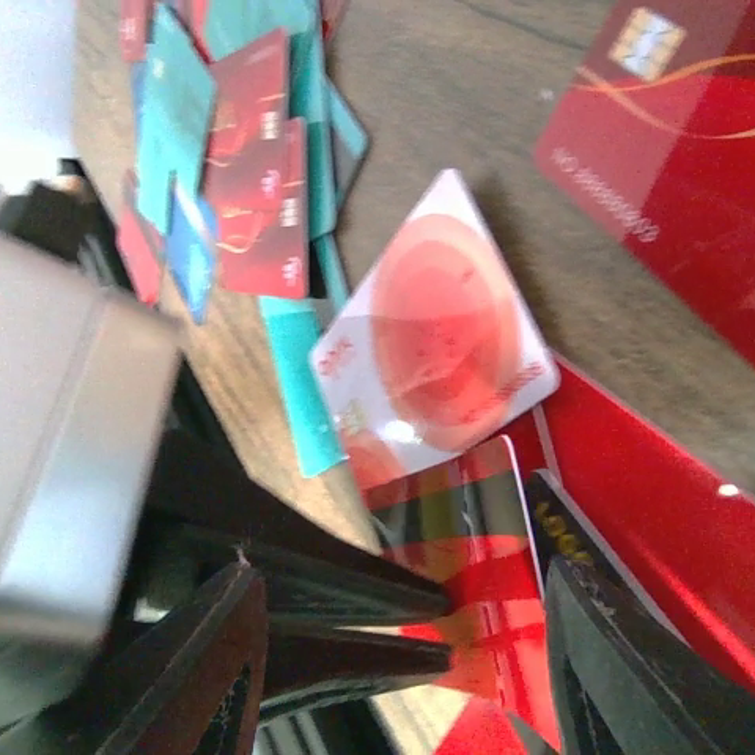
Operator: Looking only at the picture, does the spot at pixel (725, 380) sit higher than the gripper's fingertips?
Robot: Yes.
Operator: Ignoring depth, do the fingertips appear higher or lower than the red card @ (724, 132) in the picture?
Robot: In the picture, the fingertips appear lower than the red card @ (724, 132).
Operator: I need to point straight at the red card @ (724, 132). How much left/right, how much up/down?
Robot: Translate 47 mm to the right and 66 mm up.
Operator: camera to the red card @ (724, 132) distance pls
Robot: Close to 90 mm.
